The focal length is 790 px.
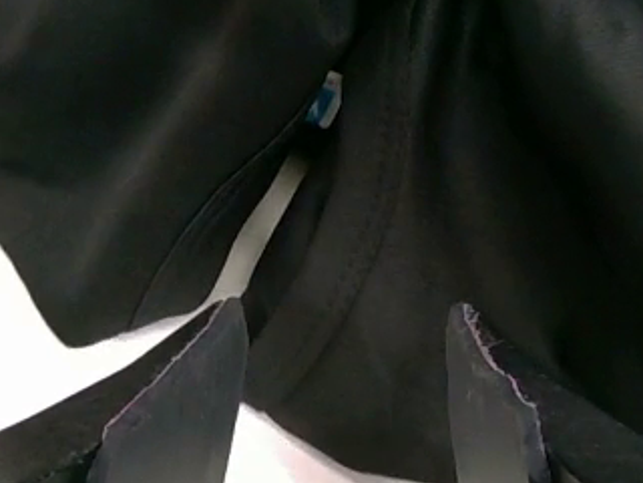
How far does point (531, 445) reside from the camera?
3.25 inches

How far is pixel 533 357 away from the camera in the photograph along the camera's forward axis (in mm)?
185

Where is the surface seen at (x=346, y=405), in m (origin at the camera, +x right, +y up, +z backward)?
(0.006, -0.040, -0.195)

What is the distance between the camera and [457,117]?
0.183 m

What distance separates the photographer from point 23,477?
7.1 cm

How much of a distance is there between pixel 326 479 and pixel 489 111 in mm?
99

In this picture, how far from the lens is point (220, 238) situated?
208 mm

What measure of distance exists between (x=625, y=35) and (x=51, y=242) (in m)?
0.148

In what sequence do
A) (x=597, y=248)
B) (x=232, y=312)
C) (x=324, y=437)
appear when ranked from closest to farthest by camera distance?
(x=232, y=312) → (x=597, y=248) → (x=324, y=437)

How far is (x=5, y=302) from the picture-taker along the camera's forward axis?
0.225 metres

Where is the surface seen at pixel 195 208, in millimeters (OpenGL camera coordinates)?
(-30, 8, -191)

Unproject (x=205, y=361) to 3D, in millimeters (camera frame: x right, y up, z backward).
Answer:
(-17, -18, -121)

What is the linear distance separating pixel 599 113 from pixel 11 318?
0.165m

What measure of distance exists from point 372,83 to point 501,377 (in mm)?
97

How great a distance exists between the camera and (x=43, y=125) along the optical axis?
0.666 feet

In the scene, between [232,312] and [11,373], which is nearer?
[232,312]

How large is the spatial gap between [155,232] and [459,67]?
0.270 ft

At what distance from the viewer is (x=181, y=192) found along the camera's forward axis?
0.189 m

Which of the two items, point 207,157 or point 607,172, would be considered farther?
point 207,157

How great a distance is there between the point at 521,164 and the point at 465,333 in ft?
0.213

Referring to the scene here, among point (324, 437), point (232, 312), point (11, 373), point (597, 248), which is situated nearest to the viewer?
point (232, 312)

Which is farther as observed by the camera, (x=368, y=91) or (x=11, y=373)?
(x=11, y=373)

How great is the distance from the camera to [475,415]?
112 mm
